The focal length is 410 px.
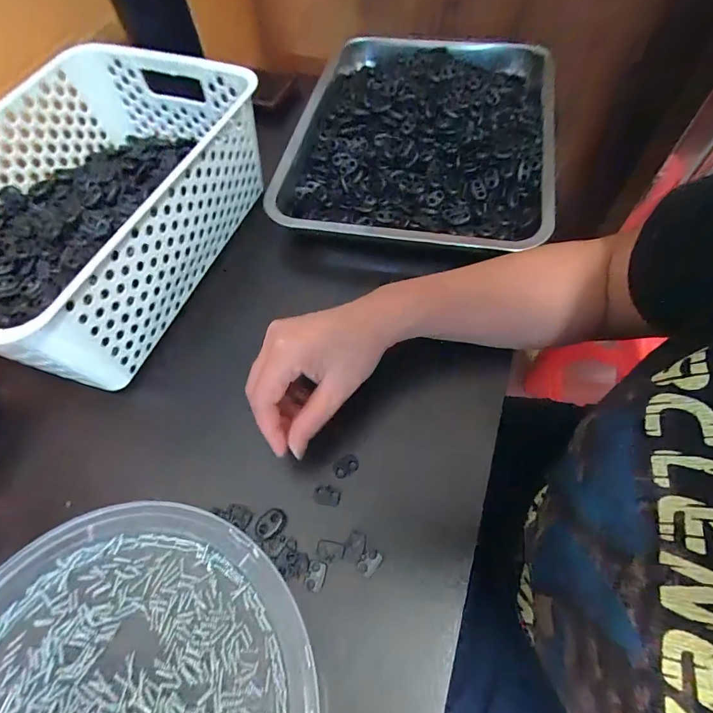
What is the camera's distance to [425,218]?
0.414m

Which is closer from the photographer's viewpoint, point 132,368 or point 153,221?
point 153,221

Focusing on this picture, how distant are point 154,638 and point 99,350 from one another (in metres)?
0.196

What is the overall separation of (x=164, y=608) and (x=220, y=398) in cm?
26.9

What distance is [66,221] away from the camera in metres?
0.367

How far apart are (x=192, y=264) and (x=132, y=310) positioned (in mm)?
75

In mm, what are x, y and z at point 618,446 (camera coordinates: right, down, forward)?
(147, 51, 233)

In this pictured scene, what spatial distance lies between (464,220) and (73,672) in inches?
17.83

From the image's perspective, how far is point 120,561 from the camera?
278mm

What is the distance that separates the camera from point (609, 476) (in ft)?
0.758

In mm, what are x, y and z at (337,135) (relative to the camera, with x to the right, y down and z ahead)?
(-22, -251, 471)

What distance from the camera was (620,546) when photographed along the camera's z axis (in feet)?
0.692

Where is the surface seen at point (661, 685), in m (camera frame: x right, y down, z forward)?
(0.125, 0.135, 0.171)

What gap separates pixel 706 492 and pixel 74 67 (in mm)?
653

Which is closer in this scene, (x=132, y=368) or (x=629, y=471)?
(x=629, y=471)

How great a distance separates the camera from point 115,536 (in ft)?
0.928

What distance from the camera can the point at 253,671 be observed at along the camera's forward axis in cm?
24.3

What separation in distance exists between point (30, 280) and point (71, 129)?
0.201 m

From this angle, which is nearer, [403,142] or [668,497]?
[668,497]

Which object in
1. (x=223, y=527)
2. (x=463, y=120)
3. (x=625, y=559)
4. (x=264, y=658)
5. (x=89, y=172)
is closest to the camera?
(x=625, y=559)

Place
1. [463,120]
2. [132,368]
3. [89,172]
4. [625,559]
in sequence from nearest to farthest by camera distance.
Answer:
[625,559] → [132,368] → [89,172] → [463,120]

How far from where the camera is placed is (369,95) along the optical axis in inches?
18.92

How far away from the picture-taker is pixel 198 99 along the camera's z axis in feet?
1.404
